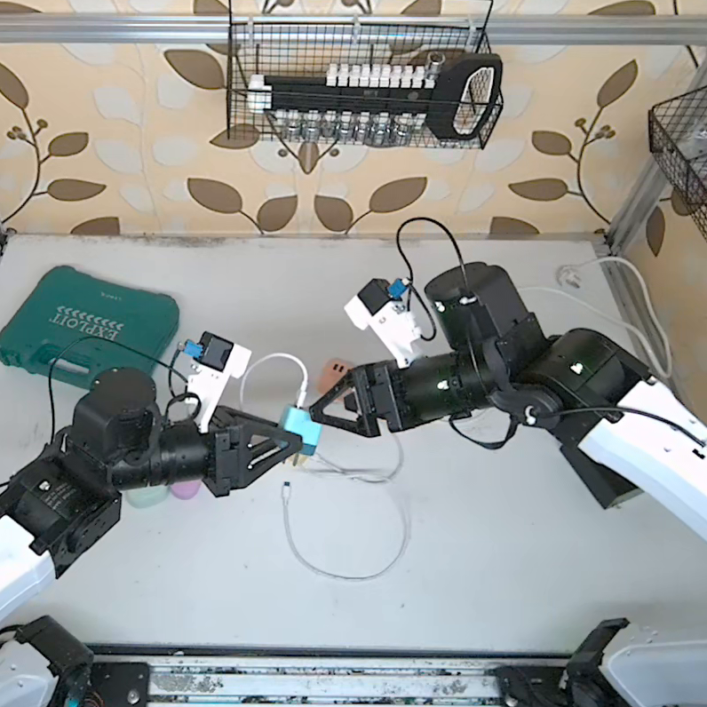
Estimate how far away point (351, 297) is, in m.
0.653
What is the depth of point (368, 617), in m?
0.822
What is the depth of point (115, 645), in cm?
80.5
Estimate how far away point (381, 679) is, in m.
0.771
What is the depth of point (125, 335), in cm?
103.4
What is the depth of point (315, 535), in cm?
87.6
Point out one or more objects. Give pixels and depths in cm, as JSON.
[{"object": "black socket set rail", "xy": [302, 109], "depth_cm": 86.9}, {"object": "green plastic tool case", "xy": [71, 327], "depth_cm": 104.0}, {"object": "white cable of yellow charger", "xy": [401, 493], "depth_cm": 91.6}, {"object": "white power strip cord", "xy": [568, 275], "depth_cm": 113.1}]
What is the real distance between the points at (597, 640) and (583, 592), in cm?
19.8
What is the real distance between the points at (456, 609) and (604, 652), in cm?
20.8
